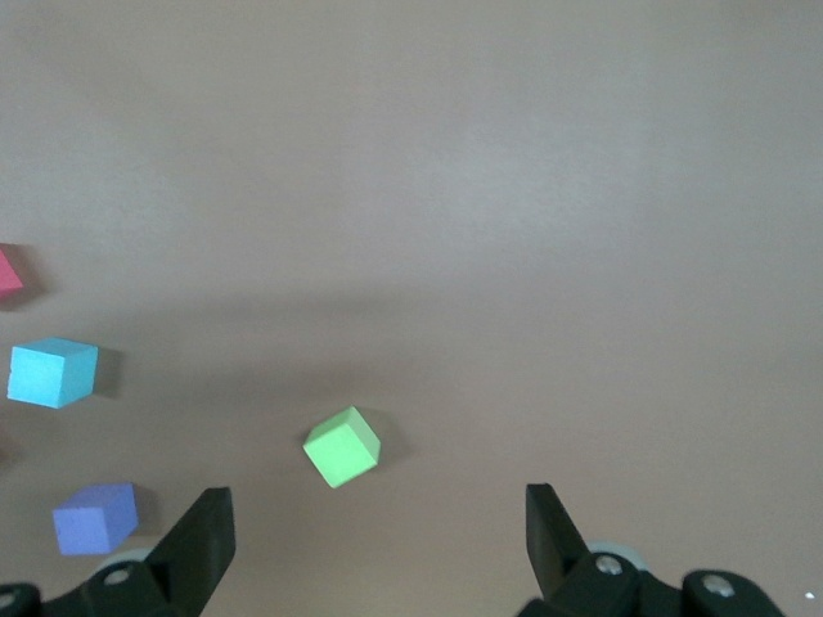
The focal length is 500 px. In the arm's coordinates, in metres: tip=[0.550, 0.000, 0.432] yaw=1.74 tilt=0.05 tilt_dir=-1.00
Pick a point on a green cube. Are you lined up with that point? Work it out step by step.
Green cube: at (341, 446)
Spot straight below the gripper: (419, 311)
Error right in the image ≈ -0.087 m
Error up in the image ≈ -0.144 m
Image right, in the arm's axes = (cos(yaw), sin(yaw)) = (cos(1.74), sin(1.74)) = (-0.168, 0.986)
Image up, in the arm's axes = (-sin(yaw), cos(yaw)) = (-0.986, -0.168)
Move = error right × image right + error up × image up = -0.087 × (-0.168, 0.986) + (-0.144) × (-0.986, -0.168) = (0.157, -0.062) m
Target = tip + move = (0.550, 0.000) + (0.157, -0.062) = (0.707, -0.062) m
Distance to move = √(0.157² + (-0.062)²) = 0.169 m
Lined up (within 0.02 m)? 0.169 ≥ 0.02, so no
